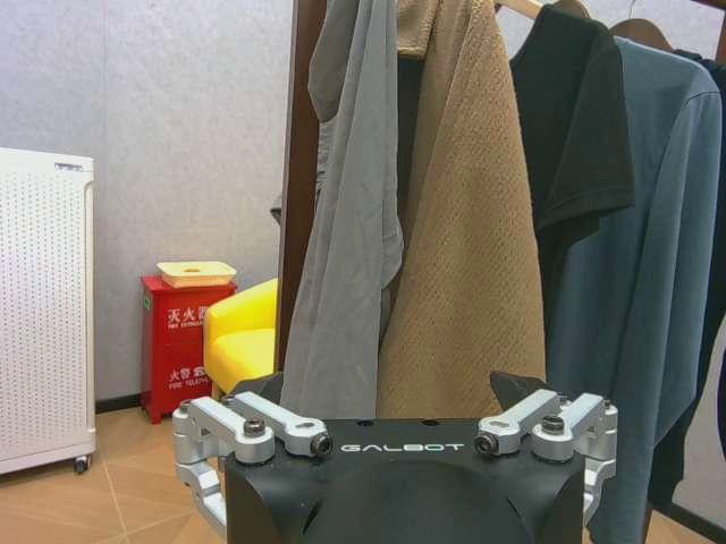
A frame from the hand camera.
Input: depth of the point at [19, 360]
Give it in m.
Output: Depth: 1.349 meters.
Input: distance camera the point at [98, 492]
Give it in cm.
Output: 141.4 centimeters or so.
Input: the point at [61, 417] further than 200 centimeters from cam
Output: no
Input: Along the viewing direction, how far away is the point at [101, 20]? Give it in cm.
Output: Around 163.2 centimeters.
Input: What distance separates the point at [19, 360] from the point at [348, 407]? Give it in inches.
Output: ~57.1 inches
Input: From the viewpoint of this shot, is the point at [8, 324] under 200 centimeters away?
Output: yes
